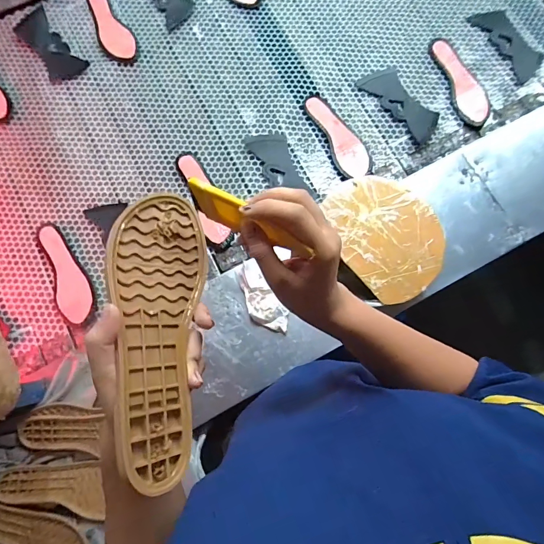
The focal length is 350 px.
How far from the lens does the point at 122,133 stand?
2.675 feet

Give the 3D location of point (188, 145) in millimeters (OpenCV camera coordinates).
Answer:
(-190, -285, 801)

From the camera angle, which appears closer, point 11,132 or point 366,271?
point 366,271

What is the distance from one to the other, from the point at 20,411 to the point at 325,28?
104.4 cm

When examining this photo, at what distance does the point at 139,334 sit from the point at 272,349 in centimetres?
42.0

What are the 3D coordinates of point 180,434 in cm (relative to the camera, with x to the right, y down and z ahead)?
(-7.3, 12.9, 27.9)

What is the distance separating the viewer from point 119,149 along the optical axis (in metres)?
0.809

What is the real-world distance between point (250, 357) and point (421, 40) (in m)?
0.844

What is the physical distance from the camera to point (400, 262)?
635 mm

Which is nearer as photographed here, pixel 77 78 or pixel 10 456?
pixel 10 456

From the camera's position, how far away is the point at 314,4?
0.882 m

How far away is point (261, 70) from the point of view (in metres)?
0.832

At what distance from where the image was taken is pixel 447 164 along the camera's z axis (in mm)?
772

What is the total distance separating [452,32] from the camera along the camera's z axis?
85.2 centimetres

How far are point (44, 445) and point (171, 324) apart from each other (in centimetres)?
52.6

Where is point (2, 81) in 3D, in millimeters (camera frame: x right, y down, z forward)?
(-632, -445, 831)

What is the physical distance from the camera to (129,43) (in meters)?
0.846

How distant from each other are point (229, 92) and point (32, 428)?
0.796 m

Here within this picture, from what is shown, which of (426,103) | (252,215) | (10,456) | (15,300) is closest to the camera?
(252,215)

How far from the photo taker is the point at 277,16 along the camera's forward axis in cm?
86.9

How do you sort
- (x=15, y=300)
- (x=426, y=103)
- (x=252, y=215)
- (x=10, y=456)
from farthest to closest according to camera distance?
(x=426, y=103), (x=15, y=300), (x=10, y=456), (x=252, y=215)

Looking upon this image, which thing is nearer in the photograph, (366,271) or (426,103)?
(366,271)

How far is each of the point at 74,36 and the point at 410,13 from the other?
821 millimetres
